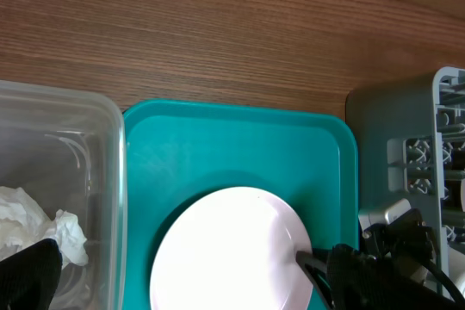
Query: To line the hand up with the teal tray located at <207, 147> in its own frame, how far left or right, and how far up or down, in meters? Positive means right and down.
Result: (0.013, 0.054)
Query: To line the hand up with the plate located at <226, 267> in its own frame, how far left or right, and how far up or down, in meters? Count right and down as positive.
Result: (0.034, 0.170)
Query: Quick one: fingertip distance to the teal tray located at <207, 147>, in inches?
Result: 8.4
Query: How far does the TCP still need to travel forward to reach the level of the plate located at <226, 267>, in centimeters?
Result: 14.8
